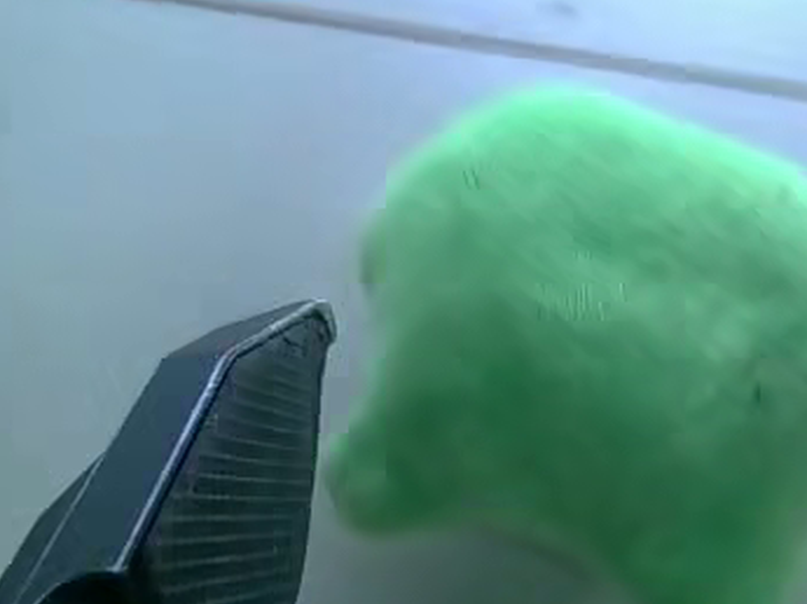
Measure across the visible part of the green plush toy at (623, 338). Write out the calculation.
Physical span ≈ 6.2 cm
Edge pixels: (531, 541), (717, 135)
Span in pixels = √((717 − 531)² + (541 − 135)²) = 447 px
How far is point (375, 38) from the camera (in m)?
0.19
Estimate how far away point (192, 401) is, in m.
0.07
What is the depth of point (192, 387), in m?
0.08
